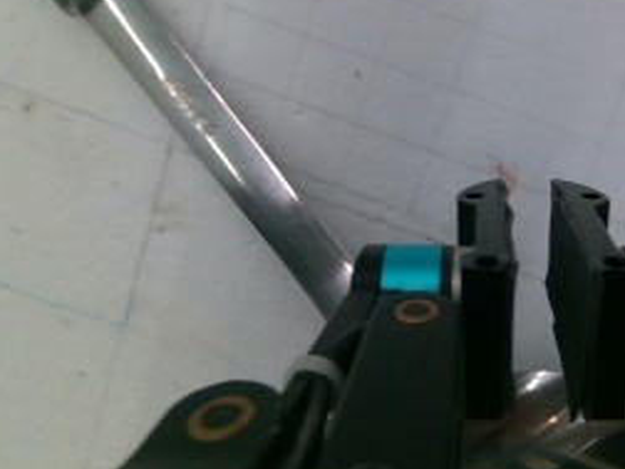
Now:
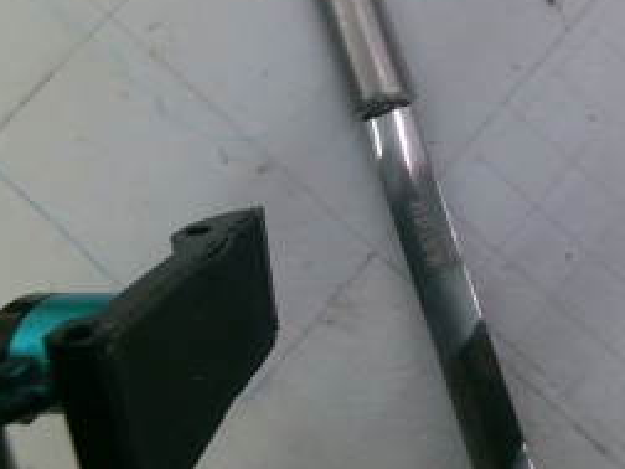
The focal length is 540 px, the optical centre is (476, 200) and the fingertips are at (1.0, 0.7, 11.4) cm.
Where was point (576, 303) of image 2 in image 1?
[383, 119]
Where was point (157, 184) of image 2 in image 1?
out of view
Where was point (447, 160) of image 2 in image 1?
[198, 22]
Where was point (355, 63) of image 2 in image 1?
out of view
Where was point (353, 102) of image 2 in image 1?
out of view
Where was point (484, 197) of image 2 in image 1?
[251, 46]
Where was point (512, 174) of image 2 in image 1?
[267, 11]
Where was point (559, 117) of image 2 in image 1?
out of view
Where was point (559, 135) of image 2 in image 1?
out of view
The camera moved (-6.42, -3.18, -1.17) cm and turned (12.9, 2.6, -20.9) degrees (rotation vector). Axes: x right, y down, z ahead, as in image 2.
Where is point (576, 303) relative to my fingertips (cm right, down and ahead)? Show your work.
Match in image 1: (383, 119)
Lens distortion: small
Corrected for the turn = (383, 119) rotated by (-12.9, -2.6, 20.9) degrees = (373, 206)
Parallax in x = 373 - 576 = -203 px
Pixels from centre = 373 - 476 = -103 px
Depth = (focal length * move right - pixels from centre * move ahead) / parallax = (540 * (-6.42) - (-103) * (-1.17)) / (-203) = (-3466.8 - 120.51) / (-203) = -3587.31 / (-203) = 17.7 cm
Right of the camera = (x - centre x) * depth / focal length = (576 - 476) * 17.7 / 540 = 3.3 cm
Down from the camera = (y - centre y) * depth / focal length = (303 - 200) * 17.7 / 540 = 3.4 cm
From the fingertips = (right, down, depth) - fingertips = (3.3, 3.4, 17.7) - (1.0, 0.7, 11.4) = (2.3, 2.7, 6.3) cm
Between the fingers? no
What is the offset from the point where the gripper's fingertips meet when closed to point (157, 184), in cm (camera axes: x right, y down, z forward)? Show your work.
Match in image 1: out of view, so can't triangulate
Depth by eye ~ 18.3 cm
Right of the camera = (x - centre x) * depth / focal length = (157 - 476) * 18.3 / 540 = -10.8 cm
Down from the camera = (y - centre y) * depth / focal length = (184 - 200) * 18.3 / 540 = -0.5 cm
From the fingertips = (right, down, depth) - fingertips = (-10.8, -0.5, 18.3) - (1.0, 0.7, 11.4) = (-11.8, -1.2, 6.9) cm
Between the fingers? no
